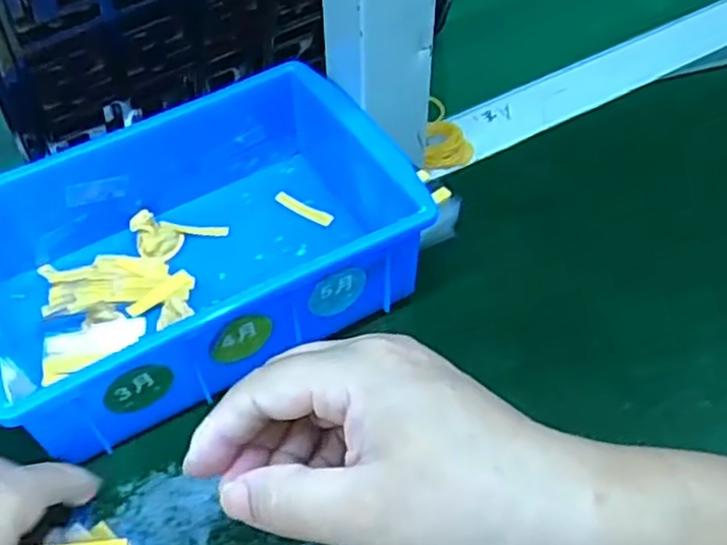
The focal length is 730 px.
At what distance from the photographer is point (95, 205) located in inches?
15.06

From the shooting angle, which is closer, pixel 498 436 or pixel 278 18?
pixel 498 436

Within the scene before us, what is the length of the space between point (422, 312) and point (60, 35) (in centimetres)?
21.5

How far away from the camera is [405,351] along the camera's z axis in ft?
0.73

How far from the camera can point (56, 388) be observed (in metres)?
0.27

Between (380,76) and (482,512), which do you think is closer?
(482,512)

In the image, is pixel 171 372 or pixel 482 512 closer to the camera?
pixel 482 512

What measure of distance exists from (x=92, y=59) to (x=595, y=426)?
0.29 metres

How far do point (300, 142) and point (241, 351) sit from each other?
147 mm

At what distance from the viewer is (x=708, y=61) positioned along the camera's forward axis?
495mm

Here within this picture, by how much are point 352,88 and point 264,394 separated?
0.613 ft

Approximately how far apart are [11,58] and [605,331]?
0.998 ft

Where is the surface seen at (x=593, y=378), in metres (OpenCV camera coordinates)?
(0.106, 0.049, 0.343)

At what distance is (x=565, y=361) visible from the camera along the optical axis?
348mm

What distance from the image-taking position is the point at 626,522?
202 millimetres

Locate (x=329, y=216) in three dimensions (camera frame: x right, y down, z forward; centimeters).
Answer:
(-1.8, -3.0, 39.3)

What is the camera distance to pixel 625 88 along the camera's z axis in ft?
1.58

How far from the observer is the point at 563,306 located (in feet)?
1.23

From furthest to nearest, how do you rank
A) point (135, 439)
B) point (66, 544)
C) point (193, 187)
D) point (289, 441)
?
1. point (193, 187)
2. point (135, 439)
3. point (66, 544)
4. point (289, 441)

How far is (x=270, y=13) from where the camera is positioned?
41.7 centimetres

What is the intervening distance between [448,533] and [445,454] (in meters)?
0.02

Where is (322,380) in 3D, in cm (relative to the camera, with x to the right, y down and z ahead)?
(-1.2, 3.2, 22.0)

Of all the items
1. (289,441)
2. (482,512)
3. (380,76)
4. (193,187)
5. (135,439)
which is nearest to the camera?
(482,512)
